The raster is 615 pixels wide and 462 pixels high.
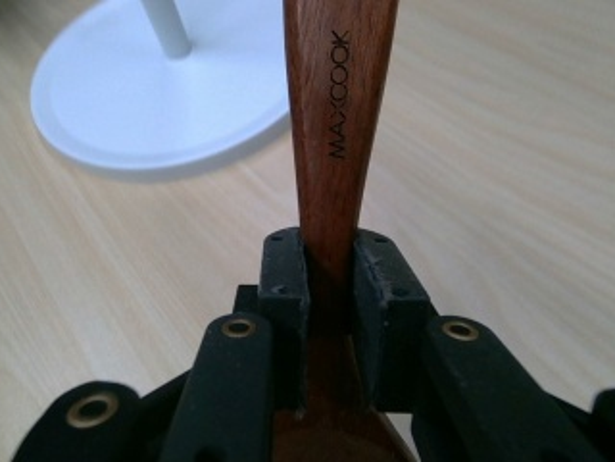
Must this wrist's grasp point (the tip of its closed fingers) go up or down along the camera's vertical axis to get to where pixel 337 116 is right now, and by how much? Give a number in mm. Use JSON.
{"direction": "up", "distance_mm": 28}

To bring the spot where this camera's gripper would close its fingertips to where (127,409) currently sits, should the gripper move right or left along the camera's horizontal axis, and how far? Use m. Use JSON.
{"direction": "left", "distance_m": 0.026}

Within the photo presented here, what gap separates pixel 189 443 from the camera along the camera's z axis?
0.05 meters

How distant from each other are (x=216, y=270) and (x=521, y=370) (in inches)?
6.45

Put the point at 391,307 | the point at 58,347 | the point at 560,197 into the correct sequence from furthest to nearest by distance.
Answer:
1. the point at 560,197
2. the point at 58,347
3. the point at 391,307

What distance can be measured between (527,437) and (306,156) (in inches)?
2.29

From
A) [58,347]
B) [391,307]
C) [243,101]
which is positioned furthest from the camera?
[243,101]

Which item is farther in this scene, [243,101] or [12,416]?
[243,101]

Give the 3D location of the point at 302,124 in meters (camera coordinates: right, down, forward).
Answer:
(-0.001, -0.021, 0.082)

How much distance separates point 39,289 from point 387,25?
214 millimetres

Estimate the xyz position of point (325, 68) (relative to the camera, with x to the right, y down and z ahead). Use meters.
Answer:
(0.003, -0.030, 0.076)

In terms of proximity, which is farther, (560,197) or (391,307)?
(560,197)

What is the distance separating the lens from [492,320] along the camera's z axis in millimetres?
183

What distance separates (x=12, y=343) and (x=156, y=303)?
7.3 centimetres

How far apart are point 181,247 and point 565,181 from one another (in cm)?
19.8

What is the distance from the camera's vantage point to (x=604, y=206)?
8.17 inches

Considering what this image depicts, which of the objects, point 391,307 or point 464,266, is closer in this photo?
point 391,307

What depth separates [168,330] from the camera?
19.2 cm

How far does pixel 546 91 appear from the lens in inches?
9.81

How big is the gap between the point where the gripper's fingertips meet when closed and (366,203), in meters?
0.11

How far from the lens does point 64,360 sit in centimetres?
18.8

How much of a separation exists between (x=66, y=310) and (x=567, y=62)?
12.48 inches

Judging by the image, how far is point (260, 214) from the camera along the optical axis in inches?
8.70

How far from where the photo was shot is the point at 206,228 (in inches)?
8.64

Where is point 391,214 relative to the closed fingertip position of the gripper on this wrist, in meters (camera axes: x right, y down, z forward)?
(0.040, -0.015, 0.102)

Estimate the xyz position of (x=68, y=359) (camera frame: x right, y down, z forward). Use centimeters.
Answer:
(-11.2, 6.0, 18.8)

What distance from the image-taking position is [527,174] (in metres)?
0.22
